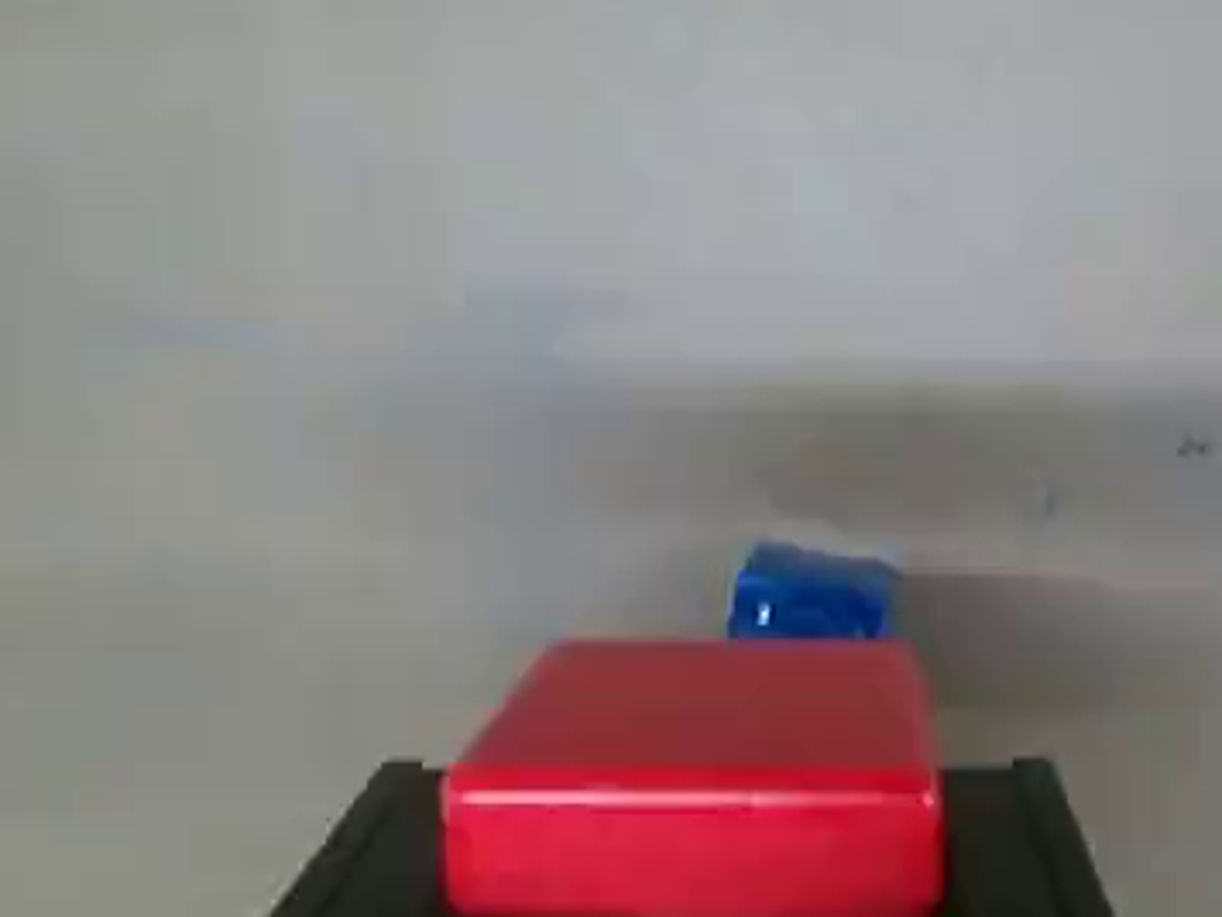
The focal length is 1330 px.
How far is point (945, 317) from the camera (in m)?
0.295
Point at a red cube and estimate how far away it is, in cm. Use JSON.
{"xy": [695, 894], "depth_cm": 12.4}
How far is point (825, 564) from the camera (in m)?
0.286
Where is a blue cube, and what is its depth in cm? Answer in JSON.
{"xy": [808, 592], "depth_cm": 26.9}
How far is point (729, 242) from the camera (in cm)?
29.7
